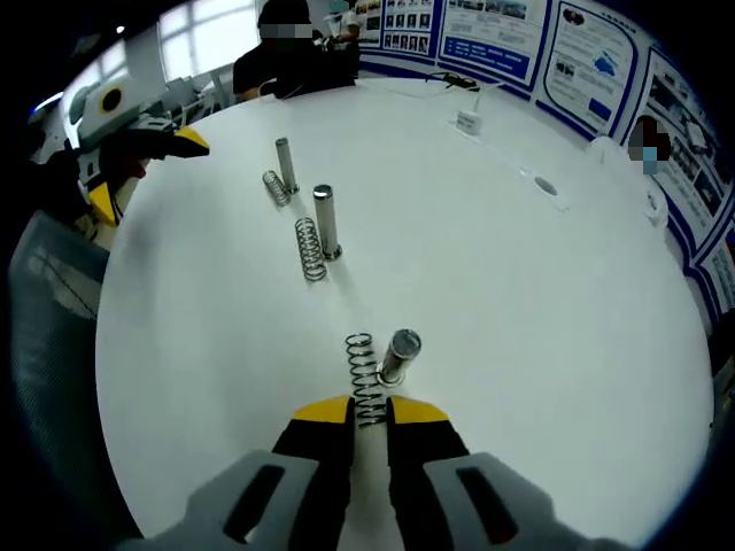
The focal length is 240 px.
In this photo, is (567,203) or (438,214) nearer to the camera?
(438,214)

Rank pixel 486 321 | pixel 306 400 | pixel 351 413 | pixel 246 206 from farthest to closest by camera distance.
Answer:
pixel 246 206 → pixel 486 321 → pixel 306 400 → pixel 351 413

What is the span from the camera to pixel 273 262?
0.559ft

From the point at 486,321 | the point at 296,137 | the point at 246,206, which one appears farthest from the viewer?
the point at 296,137

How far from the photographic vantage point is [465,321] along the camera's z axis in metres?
0.150

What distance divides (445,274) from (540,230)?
0.465 ft

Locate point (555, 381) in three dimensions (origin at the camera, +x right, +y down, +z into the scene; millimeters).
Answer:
(131, 70, 125)

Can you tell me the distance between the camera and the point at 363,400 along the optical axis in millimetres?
123

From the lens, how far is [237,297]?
153 millimetres

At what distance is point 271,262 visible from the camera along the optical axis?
6.70 inches

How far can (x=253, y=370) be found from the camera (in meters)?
0.127

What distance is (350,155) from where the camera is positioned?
25.8cm

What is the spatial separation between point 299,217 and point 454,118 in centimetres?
39.2

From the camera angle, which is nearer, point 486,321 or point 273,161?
point 486,321

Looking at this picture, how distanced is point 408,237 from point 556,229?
0.609 ft

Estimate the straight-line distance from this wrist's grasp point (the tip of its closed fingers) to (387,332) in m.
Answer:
0.038

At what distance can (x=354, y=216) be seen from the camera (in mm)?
199

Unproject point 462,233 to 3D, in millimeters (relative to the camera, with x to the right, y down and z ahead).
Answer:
(78, -43, 194)

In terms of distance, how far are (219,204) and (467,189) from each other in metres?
0.264

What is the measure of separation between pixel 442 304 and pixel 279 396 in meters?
0.118

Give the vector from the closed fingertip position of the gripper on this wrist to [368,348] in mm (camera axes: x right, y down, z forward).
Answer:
(-6, -24, 14)

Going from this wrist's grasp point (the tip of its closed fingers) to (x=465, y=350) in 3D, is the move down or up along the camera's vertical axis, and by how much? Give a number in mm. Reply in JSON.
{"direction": "up", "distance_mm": 20}

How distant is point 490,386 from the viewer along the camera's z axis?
0.127 m

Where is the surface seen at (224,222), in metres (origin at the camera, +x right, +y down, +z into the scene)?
(-0.139, -0.059, 0.194)

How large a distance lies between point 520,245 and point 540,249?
0.025 meters

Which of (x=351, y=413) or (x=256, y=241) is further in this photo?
(x=256, y=241)

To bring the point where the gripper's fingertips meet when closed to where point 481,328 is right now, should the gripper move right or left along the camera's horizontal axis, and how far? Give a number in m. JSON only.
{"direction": "right", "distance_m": 0.069}
